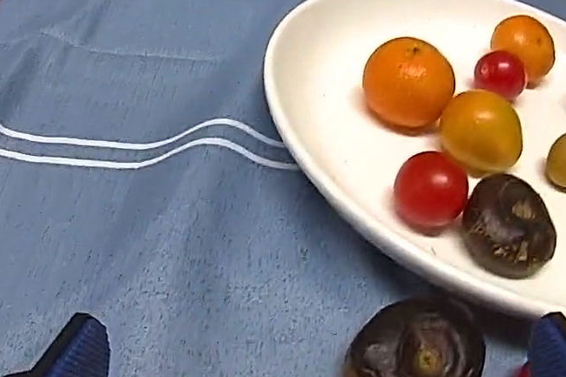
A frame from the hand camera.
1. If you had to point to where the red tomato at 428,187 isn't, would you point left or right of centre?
Left.
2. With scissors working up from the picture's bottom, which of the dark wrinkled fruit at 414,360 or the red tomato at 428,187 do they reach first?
The dark wrinkled fruit.
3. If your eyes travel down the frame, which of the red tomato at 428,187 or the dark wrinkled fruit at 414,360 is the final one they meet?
The dark wrinkled fruit.
